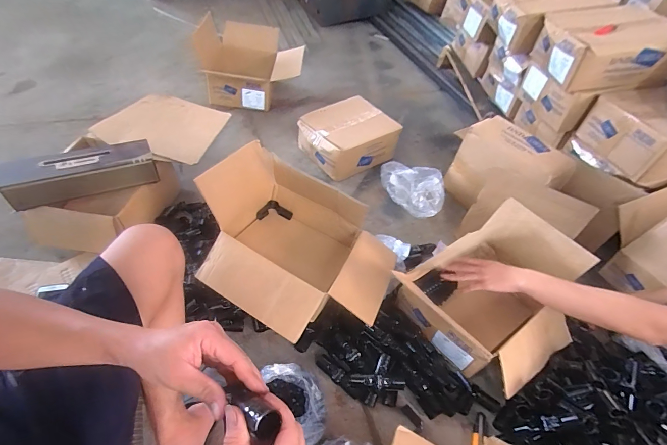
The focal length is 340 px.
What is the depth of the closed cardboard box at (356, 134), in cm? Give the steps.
Edge pixels: (311, 159), (397, 121)
Real span ≈ 35.9 cm
Span in pixels = sqrt((397 - 311)^2 + (159 - 121)^2) = 94 px
Distance = focal length * real span / span in pixels = 340 * 35.9 / 94 = 129.9 cm
